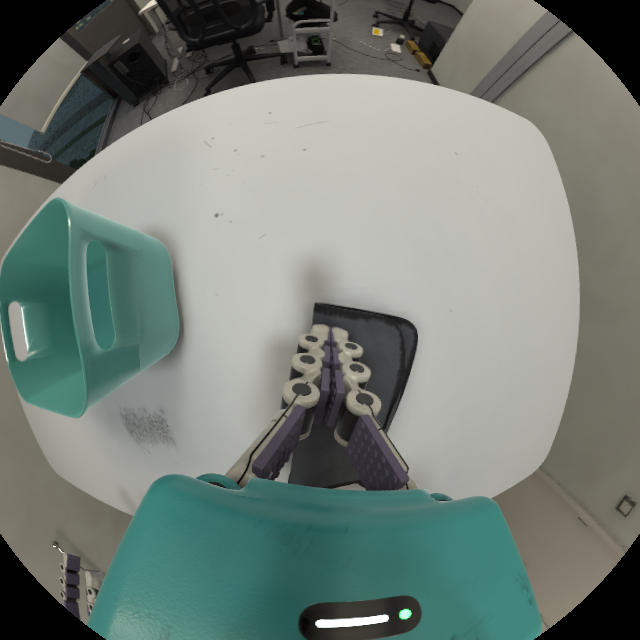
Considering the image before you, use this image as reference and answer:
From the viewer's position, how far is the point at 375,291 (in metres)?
0.18

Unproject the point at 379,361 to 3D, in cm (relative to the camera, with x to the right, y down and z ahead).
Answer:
(4.8, 3.3, 17.9)

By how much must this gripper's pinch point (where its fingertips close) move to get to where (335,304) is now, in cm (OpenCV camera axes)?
(0.7, -3.3, 3.2)

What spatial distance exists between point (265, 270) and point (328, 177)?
0.306 ft

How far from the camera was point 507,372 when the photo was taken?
0.19m

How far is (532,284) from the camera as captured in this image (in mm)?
181

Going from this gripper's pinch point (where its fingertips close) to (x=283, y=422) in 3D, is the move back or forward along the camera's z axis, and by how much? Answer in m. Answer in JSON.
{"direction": "back", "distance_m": 0.077}

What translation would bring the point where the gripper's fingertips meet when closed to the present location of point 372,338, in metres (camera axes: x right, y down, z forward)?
(0.036, -0.006, 0.026)

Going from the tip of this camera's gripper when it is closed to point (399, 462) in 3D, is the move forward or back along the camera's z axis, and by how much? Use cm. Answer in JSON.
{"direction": "back", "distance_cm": 8.7}

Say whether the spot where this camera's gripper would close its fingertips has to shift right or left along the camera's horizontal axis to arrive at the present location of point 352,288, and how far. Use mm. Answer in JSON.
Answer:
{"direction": "right", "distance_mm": 21}

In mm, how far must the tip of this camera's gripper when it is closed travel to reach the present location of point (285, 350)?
49

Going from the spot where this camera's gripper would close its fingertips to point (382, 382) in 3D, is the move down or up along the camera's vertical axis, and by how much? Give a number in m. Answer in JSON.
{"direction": "down", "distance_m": 0.031}

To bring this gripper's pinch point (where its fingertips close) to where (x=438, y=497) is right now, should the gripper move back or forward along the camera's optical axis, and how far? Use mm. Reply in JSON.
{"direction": "back", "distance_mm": 101}

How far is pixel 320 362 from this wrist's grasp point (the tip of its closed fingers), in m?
0.04

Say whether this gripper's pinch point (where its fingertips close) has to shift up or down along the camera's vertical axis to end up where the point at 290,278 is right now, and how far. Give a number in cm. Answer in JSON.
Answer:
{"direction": "up", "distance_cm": 5.3}

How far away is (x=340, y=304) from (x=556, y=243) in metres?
0.30

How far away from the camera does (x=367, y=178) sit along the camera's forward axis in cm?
16.6

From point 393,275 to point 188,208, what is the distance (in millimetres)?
187

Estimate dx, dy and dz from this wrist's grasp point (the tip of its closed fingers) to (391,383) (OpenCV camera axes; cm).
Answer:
(5.5, 3.3, 3.4)

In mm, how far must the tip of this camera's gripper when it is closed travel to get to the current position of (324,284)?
56
